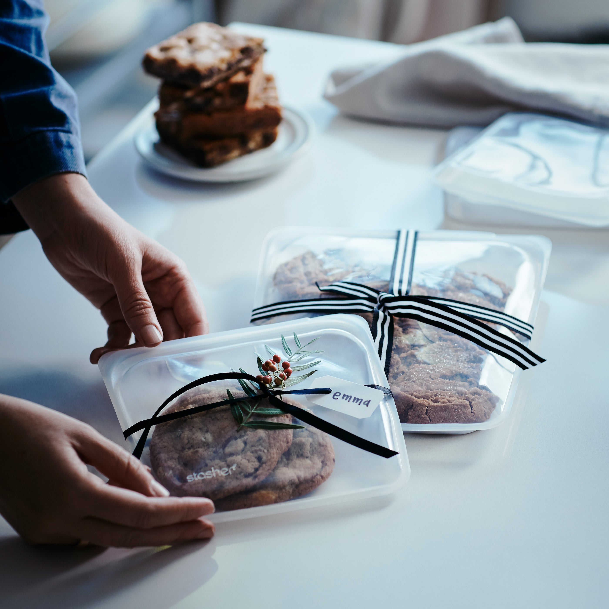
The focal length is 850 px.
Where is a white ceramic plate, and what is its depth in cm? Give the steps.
Position in the image: (237, 166)
Edges: (145, 160), (307, 145)
Apparent size = sqrt((307 - 145)^2 + (160 - 145)^2) = 163 px
Actual size: about 16.0 cm
Distance = focal length * actual size / apparent size = 850 * 16.0 / 163 = 83.4 cm
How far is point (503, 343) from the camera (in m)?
0.581
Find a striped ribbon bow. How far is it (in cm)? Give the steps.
Position in the image: (416, 311)
Edges: (256, 308), (531, 333)
Apparent size = sqrt((531 - 256)^2 + (333 - 308)^2) = 276 px
Actual size: about 19.3 cm
Distance = focal length * actual size / apparent size = 850 * 19.3 / 276 = 59.4 cm
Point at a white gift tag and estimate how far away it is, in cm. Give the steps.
Position in the image: (346, 396)
Edges: (310, 388), (378, 404)
Apparent size = sqrt((378 - 310)^2 + (404 - 388)^2) = 70 px
Actual size: about 4.4 cm
Distance = focal length * actual size / apparent size = 850 * 4.4 / 70 = 53.4 cm
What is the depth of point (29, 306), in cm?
67.7
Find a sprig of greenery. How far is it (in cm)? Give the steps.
Position in the image: (276, 379)
Edges: (237, 430), (318, 337)
Apparent size = sqrt((318 - 237)^2 + (430 - 337)^2) = 123 px
Actual size: about 7.7 cm
Distance = focal length * actual size / apparent size = 850 * 7.7 / 123 = 53.2 cm
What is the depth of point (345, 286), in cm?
62.2
